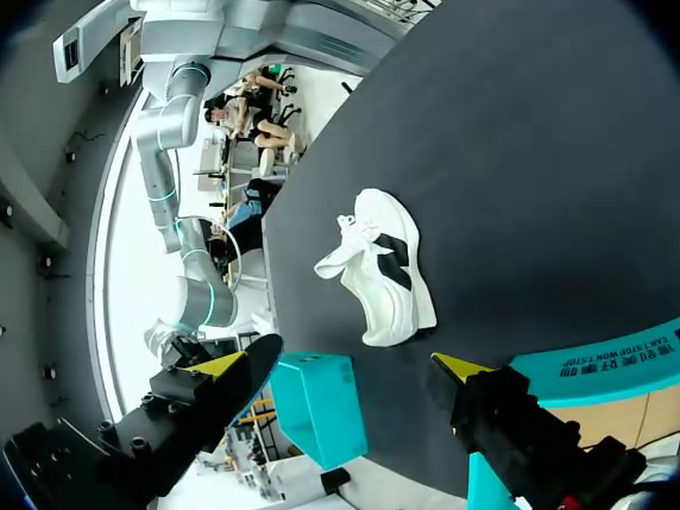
> Find the distance between the spot at (310, 357) and the camera.
~0.682 m
> Which is closer to where the photo was taken from, the sneaker seen at (377, 279) or the spot at (137, 282)?
the sneaker seen at (377, 279)
> Distance between the spot at (137, 282) and the sneaker seen at (377, 279) please
~3.354 m
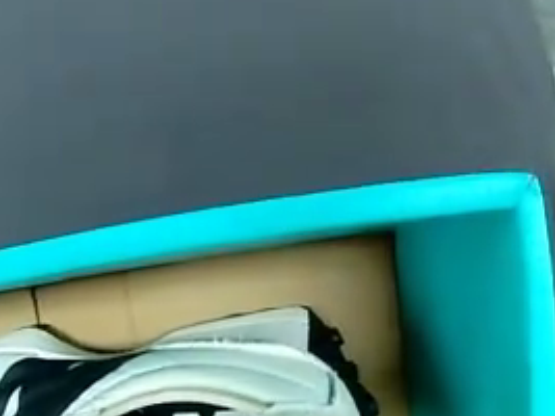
> Find the distance between the teal shoebox seen at (485, 304) and the camera.
~0.117 m
> Which is closer to where the photo was taken from, the white shoes seen at (80, 390) or the spot at (242, 80)?
the white shoes seen at (80, 390)
> Distance between the white shoes seen at (80, 390) and the teal shoebox seen at (485, 304) please
~0.145 m
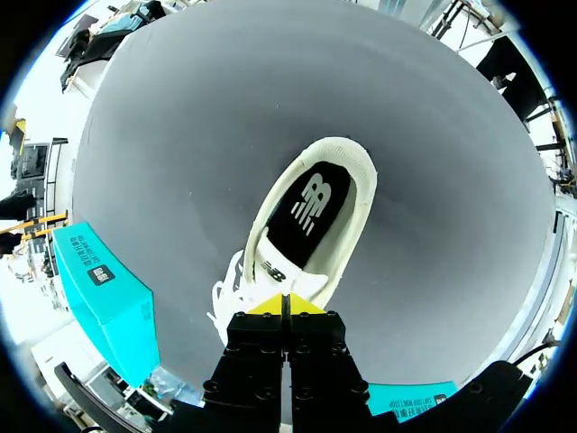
> Find the distance between the spot at (416, 121) and the camera.
~0.179 m
> Distance between the spot at (226, 260) and the spot at (238, 115) please
~0.194 m
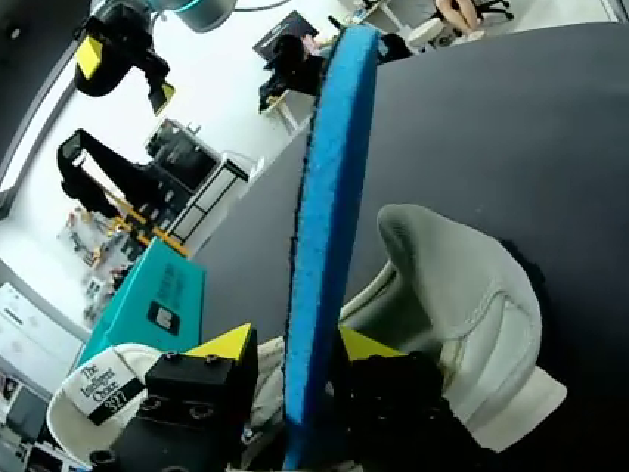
> Find the distance between the shoe seen at (476, 304) and the camera.
~0.080 m
> Distance between the shoe seen at (476, 304) and the spot at (465, 0) please
~2.734 m
